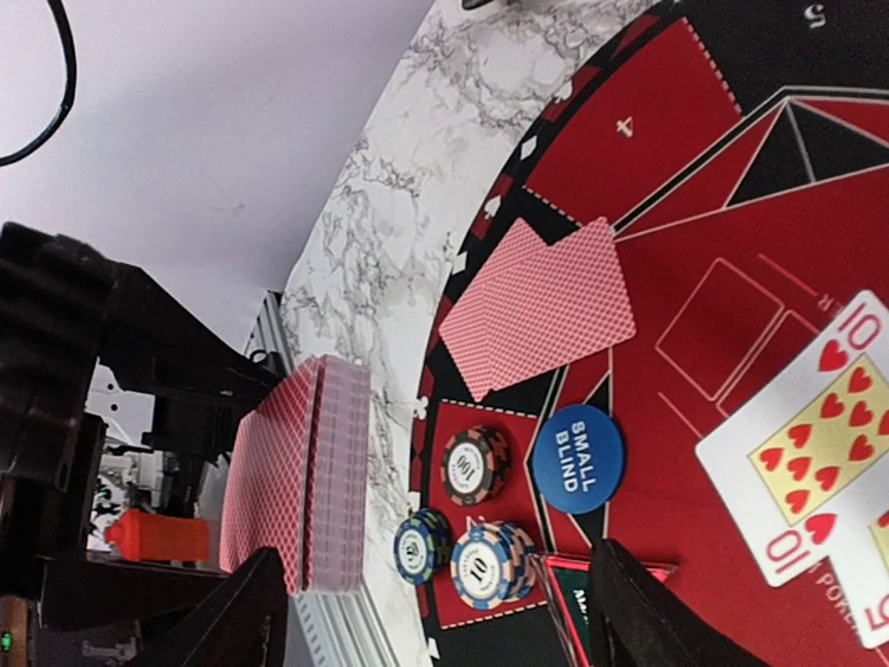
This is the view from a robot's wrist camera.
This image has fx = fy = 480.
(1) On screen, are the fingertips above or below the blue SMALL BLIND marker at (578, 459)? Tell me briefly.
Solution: The fingertips appear below the blue SMALL BLIND marker at (578, 459) in the photo.
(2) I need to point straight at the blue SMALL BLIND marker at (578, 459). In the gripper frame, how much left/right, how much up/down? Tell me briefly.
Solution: Go 6.3 centimeters to the right and 5.0 centimeters down.
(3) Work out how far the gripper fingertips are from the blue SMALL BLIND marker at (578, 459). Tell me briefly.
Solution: About 12.2 centimeters from the blue SMALL BLIND marker at (578, 459).
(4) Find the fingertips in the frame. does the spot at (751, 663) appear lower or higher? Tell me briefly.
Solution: In the frame, the spot at (751, 663) appears lower than the fingertips.
